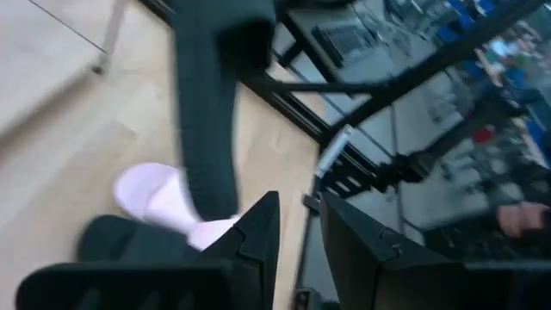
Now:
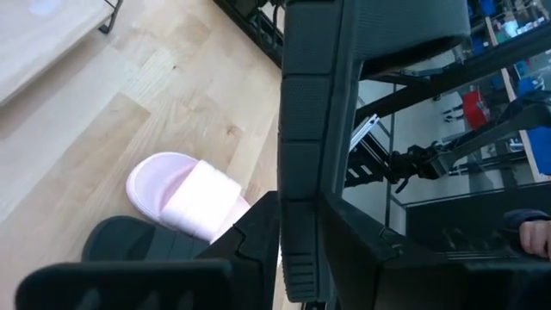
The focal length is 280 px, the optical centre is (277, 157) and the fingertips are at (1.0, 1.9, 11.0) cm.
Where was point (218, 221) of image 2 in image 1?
[195, 218]
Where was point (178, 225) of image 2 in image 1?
[159, 222]
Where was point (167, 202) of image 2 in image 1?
[151, 203]
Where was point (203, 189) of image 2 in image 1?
[182, 191]
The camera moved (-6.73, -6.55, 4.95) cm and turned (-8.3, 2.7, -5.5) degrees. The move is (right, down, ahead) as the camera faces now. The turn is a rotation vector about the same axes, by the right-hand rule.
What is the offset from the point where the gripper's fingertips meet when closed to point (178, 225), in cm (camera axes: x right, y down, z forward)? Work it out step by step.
Match in image 1: (159, 222)
Lens distortion: small
Corrected for the turn = (159, 222) rotated by (8.3, -2.7, 5.5) degrees = (142, 169)
Parallax in y = 169 - 225 = -56 px
Pixels from centre = 169 - 157 = 12 px
Depth = (focal length · move down - pixels from centre · move ahead) / parallax = (280 · (-6.55) - 12 · 4.95) / (-56) = (-1834 - 59.4) / (-56) = -1893.4 / (-56) = 33.8 cm
Right of the camera = (x - centre x) · depth / focal length = (178 - 277) · 33.8 / 280 = -12.0 cm
Down from the camera = (y - centre y) · depth / focal length = (225 - 157) · 33.8 / 280 = 8.2 cm
From the fingertips = (right, down, depth) - fingertips = (-12.0, 8.2, 33.8) - (1.0, 1.9, 11.0) = (-13.0, 6.3, 22.8) cm
Would the fingertips close on that exact spot? no
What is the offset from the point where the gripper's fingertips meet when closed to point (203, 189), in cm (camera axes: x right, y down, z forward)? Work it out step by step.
Match in image 1: (182, 191)
Lens distortion: small
Corrected for the turn = (182, 191) rotated by (8.3, -2.7, 5.5) degrees = (167, 141)
Parallax in y = 141 - 189 = -48 px
Pixels from centre = 141 - 157 = -16 px
Depth = (focal length · move down - pixels from centre · move ahead) / parallax = (280 · (-6.55) - (-16) · 4.95) / (-48) = (-1834 - (-79.2)) / (-48) = -1754.8 / (-48) = 36.6 cm
Right of the camera = (x - centre x) · depth / focal length = (203 - 277) · 36.6 / 280 = -9.7 cm
Down from the camera = (y - centre y) · depth / focal length = (189 - 157) · 36.6 / 280 = 4.2 cm
From the fingertips = (right, down, depth) - fingertips = (-9.7, 4.2, 36.6) - (1.0, 1.9, 11.0) = (-10.7, 2.3, 25.6) cm
Would the fingertips close on that exact spot? no
